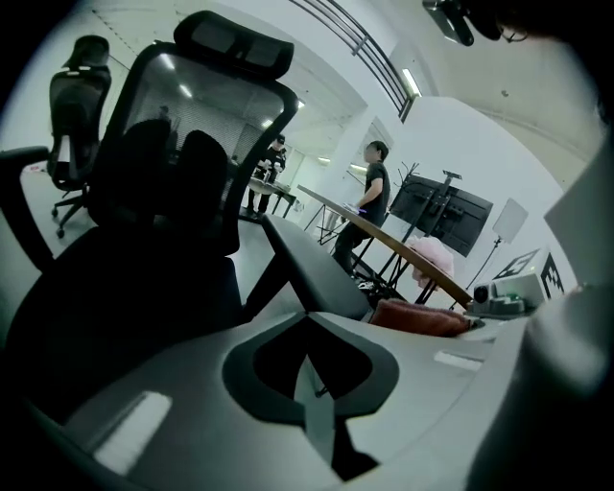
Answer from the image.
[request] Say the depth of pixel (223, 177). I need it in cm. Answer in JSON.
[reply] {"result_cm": 31.6}
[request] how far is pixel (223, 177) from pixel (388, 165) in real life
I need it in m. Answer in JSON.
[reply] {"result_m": 2.858}
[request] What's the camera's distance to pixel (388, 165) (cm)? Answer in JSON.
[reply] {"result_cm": 226.6}
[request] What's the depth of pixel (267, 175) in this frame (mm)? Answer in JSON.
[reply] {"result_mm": 1682}
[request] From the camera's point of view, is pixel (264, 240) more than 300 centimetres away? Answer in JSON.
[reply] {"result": false}
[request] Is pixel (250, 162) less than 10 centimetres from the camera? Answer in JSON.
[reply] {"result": false}
